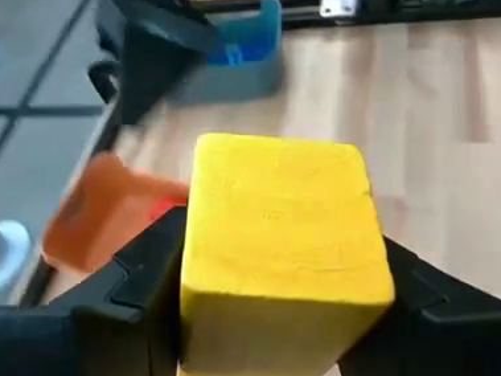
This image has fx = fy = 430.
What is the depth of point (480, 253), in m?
0.415
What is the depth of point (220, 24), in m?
0.703
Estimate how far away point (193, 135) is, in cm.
62.0
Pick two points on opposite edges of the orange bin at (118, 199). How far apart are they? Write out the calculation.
Actual span ≈ 14.9 cm
Opposite edges: (42, 253), (147, 174)
Span in the image = √((147 − 42)² + (253 − 174)²) = 131 px
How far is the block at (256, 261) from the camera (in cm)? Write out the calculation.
Actual span ≈ 2.9 cm
Opposite edges: (183, 261), (386, 261)
Span in the image = 386 − 183 = 203 px
Distance from the camera = focal length × actual span / span in the image = 430 × 2.9 / 203 = 6.1 cm
